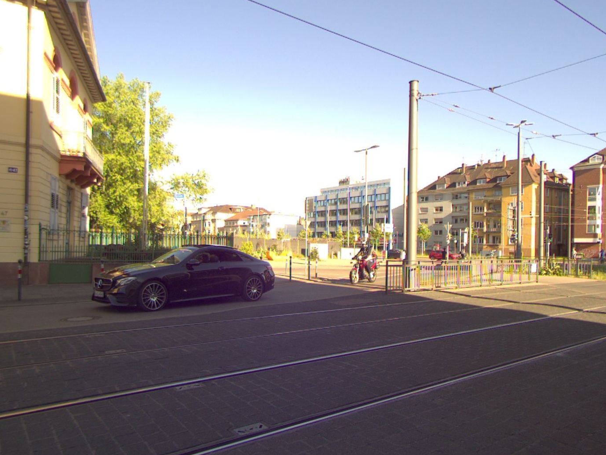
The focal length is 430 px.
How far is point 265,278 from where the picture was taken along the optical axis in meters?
11.9

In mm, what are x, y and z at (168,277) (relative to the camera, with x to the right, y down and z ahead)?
(-3015, 1070, 9583)

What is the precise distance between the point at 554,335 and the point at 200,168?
5669 cm

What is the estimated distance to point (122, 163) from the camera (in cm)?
5002

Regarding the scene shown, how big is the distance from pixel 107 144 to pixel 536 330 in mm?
58225

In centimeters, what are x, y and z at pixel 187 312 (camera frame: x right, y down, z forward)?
(-227, 161, 839)

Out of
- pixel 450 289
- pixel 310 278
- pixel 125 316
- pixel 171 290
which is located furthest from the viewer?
pixel 310 278

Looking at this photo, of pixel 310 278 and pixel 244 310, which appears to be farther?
pixel 310 278

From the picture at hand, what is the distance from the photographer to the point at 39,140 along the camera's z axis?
1368 cm

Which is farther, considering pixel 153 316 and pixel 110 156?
pixel 110 156

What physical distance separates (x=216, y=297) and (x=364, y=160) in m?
24.8

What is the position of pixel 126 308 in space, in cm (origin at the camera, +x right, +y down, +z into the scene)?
(-388, 170, 932)

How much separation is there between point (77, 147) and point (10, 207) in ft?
23.7

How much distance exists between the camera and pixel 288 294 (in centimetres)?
1240

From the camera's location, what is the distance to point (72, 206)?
18977 mm

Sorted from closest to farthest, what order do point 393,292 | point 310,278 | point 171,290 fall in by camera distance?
point 171,290 < point 393,292 < point 310,278

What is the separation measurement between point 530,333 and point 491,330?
1.90 feet

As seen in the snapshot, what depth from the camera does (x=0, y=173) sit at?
13106 mm

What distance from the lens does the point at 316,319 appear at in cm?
806

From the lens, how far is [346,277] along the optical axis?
723 inches

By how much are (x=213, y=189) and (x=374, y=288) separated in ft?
168

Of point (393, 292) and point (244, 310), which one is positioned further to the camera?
point (393, 292)

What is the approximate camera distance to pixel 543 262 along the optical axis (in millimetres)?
23458
